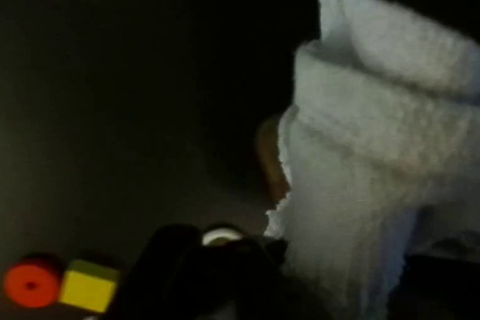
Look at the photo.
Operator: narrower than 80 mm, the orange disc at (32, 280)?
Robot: yes
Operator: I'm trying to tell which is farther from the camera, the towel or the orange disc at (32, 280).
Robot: the orange disc
